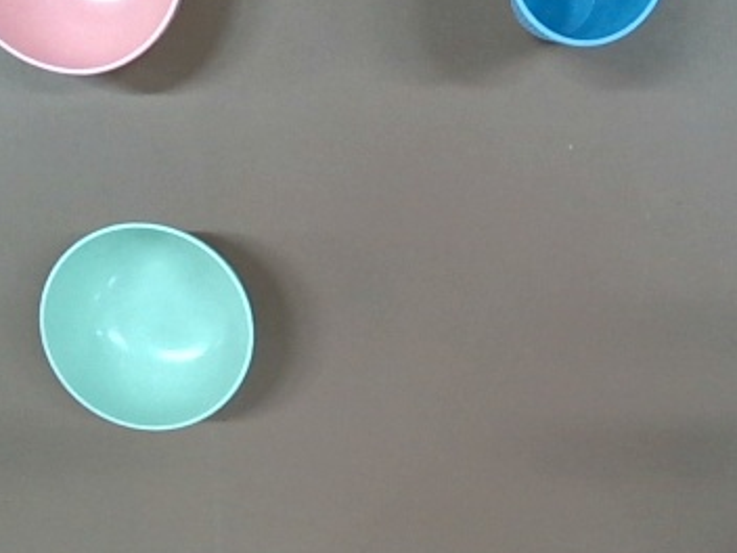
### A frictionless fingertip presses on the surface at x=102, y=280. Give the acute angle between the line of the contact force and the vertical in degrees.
28

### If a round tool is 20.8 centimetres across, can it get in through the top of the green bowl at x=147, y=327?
No.

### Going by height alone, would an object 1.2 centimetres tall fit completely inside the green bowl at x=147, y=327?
Yes.

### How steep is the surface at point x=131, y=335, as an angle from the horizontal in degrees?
4

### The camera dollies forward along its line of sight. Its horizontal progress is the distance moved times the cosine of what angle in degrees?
79

